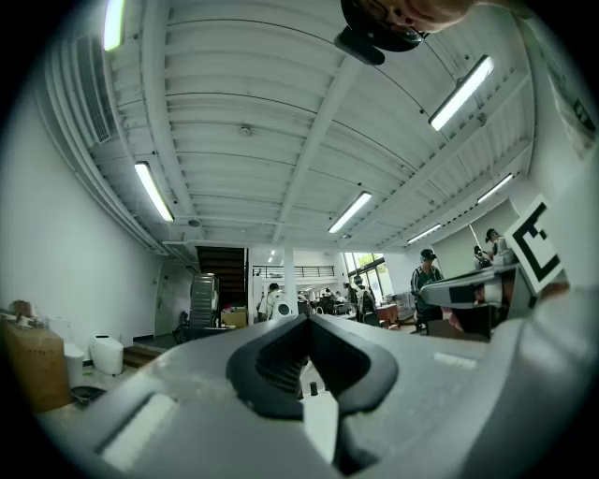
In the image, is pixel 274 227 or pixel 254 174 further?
pixel 274 227

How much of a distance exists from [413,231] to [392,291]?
3.02 m

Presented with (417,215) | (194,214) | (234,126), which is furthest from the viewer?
(417,215)

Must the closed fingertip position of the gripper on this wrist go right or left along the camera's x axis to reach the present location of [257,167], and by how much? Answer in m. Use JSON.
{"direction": "left", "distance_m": 0.612}

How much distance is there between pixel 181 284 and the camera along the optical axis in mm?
3582

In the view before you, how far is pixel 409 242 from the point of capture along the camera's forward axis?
3.88 metres

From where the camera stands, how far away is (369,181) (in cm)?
210.2

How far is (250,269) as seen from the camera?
11.713 ft

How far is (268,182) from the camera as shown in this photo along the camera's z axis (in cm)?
195.5

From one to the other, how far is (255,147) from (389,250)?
5.13m

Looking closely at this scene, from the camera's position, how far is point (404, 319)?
358.8cm

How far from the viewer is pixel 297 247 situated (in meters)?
3.62

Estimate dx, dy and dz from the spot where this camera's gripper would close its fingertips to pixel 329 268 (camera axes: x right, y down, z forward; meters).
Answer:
(1.091, 0.989, 5.660)

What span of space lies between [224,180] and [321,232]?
245.1 cm

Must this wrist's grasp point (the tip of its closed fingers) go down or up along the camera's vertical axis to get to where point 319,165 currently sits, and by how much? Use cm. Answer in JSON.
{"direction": "up", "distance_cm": 111.5}

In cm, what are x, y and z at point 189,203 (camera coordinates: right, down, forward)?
(-187.3, -65.3, 191.2)

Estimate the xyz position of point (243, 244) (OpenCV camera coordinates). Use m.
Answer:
(-1.388, 0.037, 3.139)

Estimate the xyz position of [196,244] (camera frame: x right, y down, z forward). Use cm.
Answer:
(-249.1, 3.6, 282.0)

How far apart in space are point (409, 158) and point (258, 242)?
3339 millimetres

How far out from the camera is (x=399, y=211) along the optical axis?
2.94 metres

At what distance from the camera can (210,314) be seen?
2443mm

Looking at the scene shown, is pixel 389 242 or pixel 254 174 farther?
pixel 389 242

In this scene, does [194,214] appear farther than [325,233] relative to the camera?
No

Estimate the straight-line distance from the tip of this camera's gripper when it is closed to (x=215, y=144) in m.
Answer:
1.96

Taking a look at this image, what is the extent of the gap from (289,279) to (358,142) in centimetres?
289.8

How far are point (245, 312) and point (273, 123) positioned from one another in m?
3.09

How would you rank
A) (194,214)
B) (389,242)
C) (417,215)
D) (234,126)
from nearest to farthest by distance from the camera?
(234,126)
(194,214)
(417,215)
(389,242)
